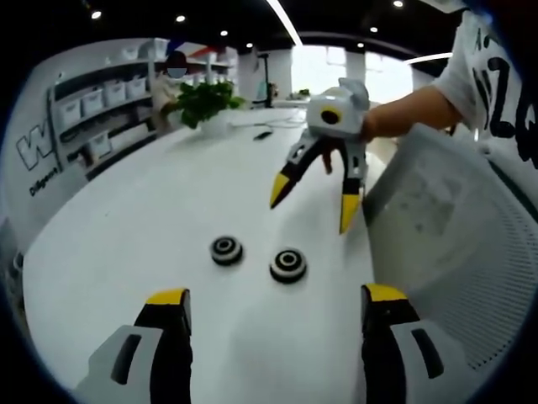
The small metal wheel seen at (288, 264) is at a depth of 0.196 m.
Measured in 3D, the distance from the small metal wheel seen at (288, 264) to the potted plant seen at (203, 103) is 0.793 m.
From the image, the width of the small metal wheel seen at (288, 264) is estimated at 0.042 m.
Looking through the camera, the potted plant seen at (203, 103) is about 0.669 m away.
